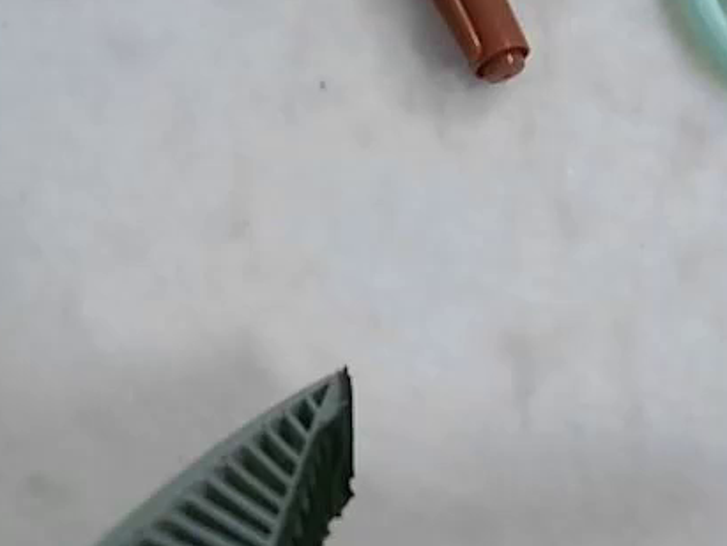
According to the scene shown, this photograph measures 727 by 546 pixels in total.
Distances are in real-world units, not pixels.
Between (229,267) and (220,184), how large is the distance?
17 mm

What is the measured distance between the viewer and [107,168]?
0.168 m

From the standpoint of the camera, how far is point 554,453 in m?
0.163

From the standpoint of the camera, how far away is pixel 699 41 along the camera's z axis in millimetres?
172

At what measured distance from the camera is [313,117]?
16.6 centimetres

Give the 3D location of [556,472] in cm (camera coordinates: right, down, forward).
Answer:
(3.9, 4.1, 16.3)

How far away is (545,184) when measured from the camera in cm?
16.0

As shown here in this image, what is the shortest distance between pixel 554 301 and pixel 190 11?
0.326 ft

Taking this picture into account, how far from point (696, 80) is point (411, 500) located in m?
0.109

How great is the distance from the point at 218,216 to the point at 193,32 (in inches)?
1.60

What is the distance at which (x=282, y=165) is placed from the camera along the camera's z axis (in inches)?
6.49

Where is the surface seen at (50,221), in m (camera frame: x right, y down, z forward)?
(-0.064, -0.011, 0.168)

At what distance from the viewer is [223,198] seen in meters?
0.165

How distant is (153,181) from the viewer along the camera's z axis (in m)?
0.167

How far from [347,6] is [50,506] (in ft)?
0.390

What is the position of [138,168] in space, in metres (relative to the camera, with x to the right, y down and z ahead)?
(-0.046, -0.022, 0.167)

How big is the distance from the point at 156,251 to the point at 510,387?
79 millimetres

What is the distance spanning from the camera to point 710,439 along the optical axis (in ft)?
0.533
